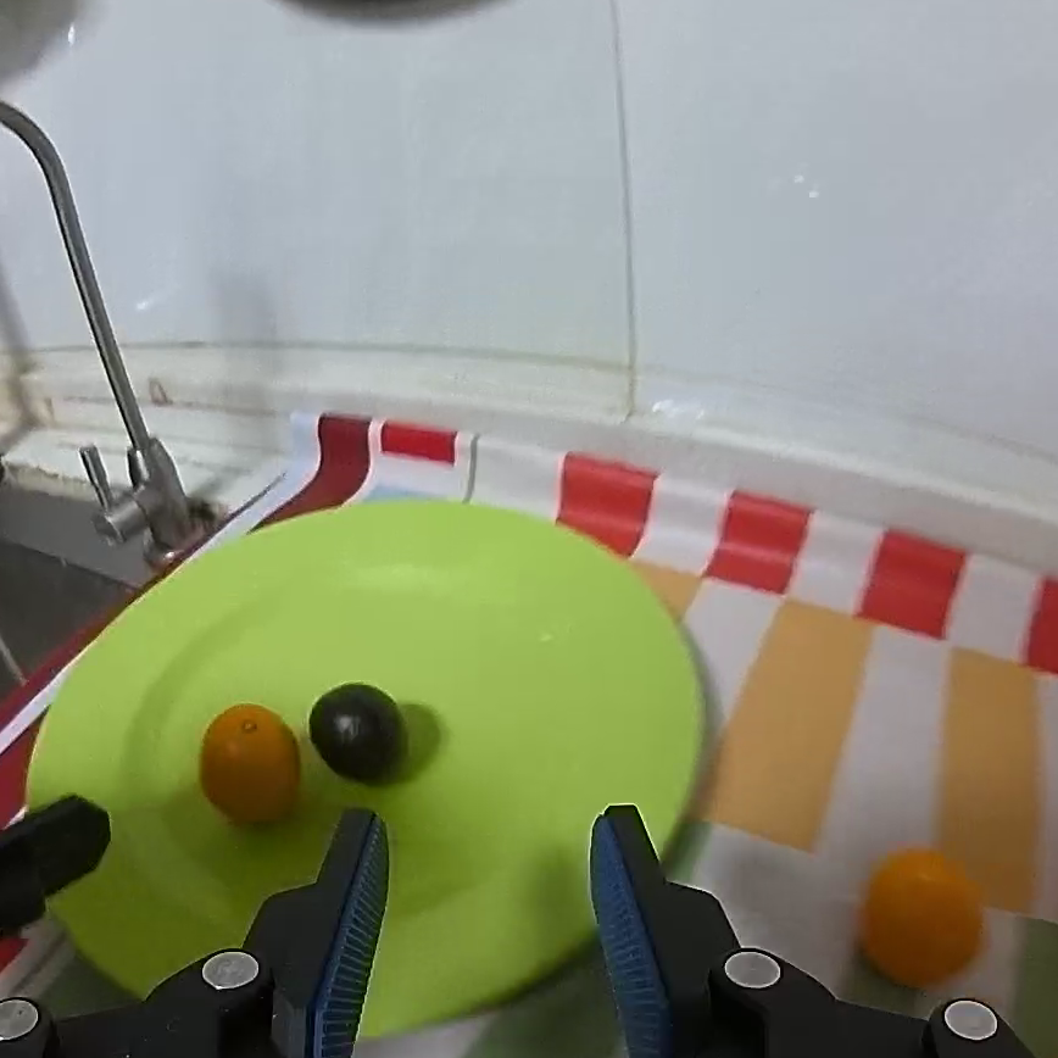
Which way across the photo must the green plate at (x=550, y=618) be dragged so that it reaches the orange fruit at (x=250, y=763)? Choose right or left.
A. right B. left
B. left
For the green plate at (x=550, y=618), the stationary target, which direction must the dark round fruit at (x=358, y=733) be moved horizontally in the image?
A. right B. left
A. right
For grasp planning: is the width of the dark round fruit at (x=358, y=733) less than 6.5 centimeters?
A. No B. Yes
B. Yes
